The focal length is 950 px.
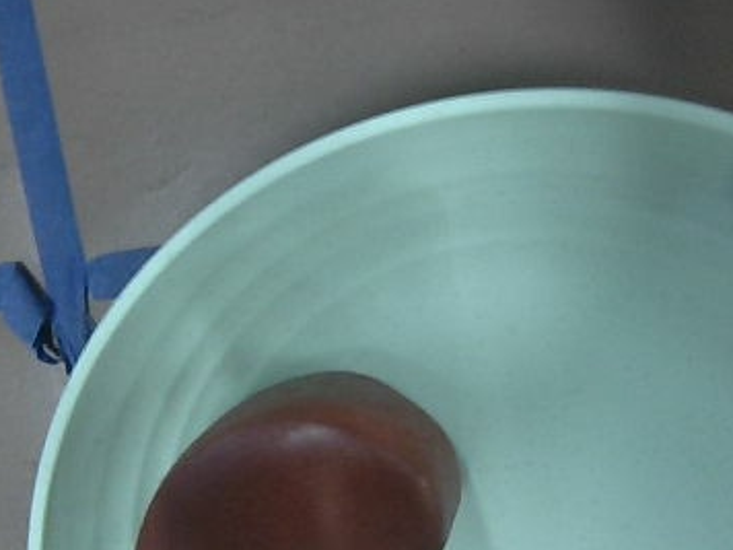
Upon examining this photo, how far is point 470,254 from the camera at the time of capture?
18.7cm

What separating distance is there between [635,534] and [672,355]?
3.8cm

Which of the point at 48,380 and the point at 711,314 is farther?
the point at 48,380

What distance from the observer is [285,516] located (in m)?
0.16

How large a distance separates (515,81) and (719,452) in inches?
3.28

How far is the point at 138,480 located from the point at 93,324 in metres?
0.04

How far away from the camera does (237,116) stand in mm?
196

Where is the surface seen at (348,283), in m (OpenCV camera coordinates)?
(-0.003, 0.002, 0.190)

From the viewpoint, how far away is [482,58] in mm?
187

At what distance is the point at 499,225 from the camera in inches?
7.26

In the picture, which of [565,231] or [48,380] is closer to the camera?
[565,231]

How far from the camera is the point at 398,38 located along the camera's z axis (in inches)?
7.45

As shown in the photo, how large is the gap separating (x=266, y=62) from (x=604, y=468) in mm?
106

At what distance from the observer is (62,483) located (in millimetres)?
183

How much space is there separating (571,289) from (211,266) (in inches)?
2.73

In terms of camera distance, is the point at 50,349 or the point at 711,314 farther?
the point at 50,349

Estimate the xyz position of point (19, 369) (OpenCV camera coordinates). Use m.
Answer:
(-0.076, 0.021, 0.210)

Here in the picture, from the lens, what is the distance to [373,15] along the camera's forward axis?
7.44 inches

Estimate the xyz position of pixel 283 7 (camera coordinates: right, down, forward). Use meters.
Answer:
(-0.016, -0.052, 0.191)

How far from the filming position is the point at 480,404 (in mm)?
191

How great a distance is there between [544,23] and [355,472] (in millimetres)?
92
